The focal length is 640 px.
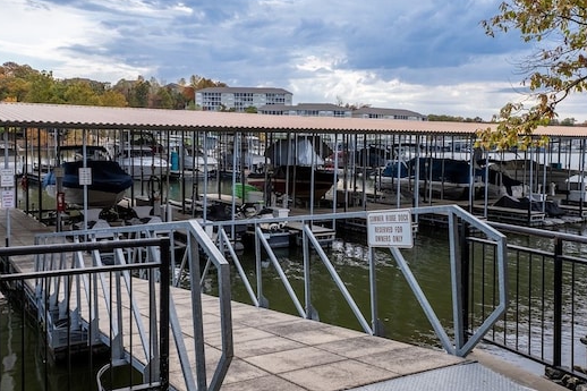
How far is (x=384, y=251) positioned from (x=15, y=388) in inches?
417

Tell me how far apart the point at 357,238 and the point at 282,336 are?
13381 mm

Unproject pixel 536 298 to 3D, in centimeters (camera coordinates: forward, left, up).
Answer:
(1146, -439, -186)

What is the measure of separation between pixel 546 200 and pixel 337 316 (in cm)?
1510

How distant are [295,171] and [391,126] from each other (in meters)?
3.63

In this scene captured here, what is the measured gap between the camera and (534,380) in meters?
4.26

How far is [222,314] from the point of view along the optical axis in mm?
3215

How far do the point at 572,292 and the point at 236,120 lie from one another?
1478cm

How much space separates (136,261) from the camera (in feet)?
36.3

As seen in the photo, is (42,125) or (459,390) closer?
(459,390)

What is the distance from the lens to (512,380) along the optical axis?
13.8 feet

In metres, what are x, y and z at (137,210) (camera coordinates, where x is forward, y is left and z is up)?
(16.43, 3.97, -0.37)

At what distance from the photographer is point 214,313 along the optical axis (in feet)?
21.3

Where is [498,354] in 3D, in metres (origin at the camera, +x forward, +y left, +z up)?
(8.36, -2.69, -2.08)

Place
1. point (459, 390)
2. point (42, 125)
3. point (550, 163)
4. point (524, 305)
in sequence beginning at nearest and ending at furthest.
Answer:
point (459, 390) → point (524, 305) → point (42, 125) → point (550, 163)

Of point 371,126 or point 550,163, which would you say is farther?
point 550,163

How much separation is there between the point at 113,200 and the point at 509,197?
13.0 meters

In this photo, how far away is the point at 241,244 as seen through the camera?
1631 centimetres

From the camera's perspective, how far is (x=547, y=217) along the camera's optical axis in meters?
21.9

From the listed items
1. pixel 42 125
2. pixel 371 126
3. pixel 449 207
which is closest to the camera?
pixel 449 207

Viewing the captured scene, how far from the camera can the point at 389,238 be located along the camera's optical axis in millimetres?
4909

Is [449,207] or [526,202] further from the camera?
[526,202]

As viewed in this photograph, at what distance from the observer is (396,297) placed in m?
11.9
